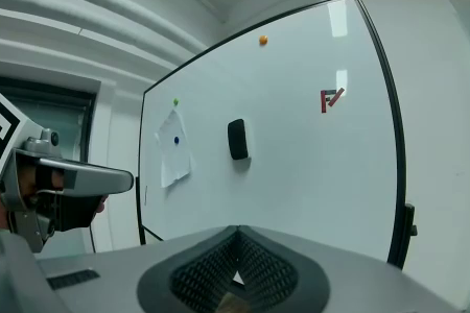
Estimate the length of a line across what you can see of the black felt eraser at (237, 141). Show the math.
Actual span ≈ 11.2 cm
Endpoints: (234, 120), (240, 159)
Span in the image = √((240 − 234)² + (159 − 120)²) = 39 px
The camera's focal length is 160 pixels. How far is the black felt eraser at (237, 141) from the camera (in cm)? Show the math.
Distance = focal length × actual span ÷ span in the image = 160 × 11.2 ÷ 39 = 45.9 cm
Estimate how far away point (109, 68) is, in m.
0.915
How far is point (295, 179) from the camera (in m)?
0.374
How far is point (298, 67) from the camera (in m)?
0.388
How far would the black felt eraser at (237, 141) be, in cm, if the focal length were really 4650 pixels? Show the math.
Distance = focal length × actual span ÷ span in the image = 4650 × 11.2 ÷ 39 = 1335.4 cm
